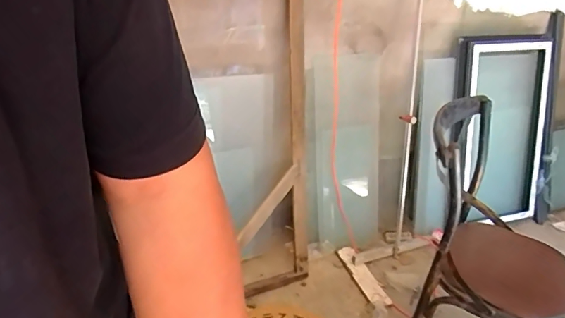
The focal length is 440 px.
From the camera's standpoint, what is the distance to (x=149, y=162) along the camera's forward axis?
12.42 inches

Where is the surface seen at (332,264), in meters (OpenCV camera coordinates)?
(0.210, 0.445, 1.886)

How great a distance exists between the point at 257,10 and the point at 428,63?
757 mm

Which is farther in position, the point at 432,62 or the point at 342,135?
the point at 342,135

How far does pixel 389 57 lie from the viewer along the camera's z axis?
6.160 ft

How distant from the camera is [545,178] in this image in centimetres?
216.5

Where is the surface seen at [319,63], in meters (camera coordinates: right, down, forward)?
(0.146, -0.380, 1.739)

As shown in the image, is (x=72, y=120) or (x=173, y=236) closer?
(x=72, y=120)

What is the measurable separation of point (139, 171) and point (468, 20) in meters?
1.87

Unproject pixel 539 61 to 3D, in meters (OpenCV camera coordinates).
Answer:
(1.136, -0.430, 1.955)

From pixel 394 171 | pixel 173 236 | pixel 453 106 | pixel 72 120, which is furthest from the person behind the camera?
pixel 394 171

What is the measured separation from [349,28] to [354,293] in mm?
1066

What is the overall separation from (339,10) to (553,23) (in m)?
1.00

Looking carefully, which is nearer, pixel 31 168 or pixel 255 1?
pixel 31 168

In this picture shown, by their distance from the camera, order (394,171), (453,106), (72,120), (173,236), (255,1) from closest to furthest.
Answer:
(72,120)
(173,236)
(453,106)
(255,1)
(394,171)

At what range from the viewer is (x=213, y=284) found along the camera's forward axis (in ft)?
1.12

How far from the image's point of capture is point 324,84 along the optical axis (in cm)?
175.6

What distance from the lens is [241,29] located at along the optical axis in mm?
1662

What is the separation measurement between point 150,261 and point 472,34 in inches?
75.24

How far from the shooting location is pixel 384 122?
195.6cm

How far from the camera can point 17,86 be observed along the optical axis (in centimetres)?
20.6

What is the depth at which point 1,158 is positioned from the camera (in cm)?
21.2

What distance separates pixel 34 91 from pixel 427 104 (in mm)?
1834
